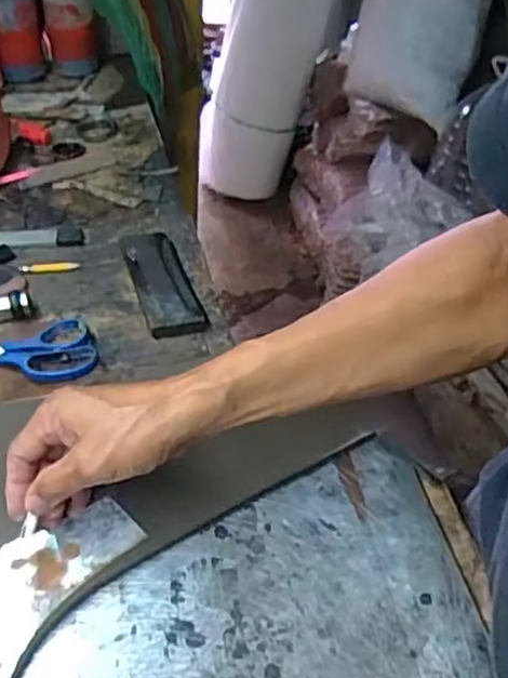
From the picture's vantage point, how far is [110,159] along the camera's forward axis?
0.891 meters

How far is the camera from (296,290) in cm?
202.6

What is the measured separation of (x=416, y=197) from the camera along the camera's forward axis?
5.796ft

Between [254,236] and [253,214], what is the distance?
0.142m

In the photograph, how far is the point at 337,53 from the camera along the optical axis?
2.102 metres

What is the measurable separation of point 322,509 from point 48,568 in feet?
0.631

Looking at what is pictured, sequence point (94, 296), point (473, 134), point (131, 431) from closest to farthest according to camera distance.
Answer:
point (473, 134) → point (131, 431) → point (94, 296)

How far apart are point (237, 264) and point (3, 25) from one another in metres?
1.157

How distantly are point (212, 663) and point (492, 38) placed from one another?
181.8 cm

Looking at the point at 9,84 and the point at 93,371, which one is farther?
the point at 9,84

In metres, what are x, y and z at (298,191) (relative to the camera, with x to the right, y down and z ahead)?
(0.127, -0.430, 2.044)

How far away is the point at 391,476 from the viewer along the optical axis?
1.655 feet

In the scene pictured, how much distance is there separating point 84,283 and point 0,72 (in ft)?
1.618

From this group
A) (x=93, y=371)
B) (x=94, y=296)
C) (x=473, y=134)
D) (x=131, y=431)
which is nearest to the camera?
(x=473, y=134)

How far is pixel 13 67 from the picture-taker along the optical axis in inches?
40.07

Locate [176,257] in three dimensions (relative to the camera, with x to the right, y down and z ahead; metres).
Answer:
(-0.083, -0.085, 0.723)

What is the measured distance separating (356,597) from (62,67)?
913mm

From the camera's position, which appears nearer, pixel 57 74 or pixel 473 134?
pixel 473 134

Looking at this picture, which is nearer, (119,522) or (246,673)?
(246,673)

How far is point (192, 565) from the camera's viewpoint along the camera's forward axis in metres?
0.459

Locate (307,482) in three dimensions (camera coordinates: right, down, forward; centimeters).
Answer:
(3.8, 10.4, 50.2)

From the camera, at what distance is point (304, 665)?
1.378ft

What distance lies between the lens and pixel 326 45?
224.7 cm
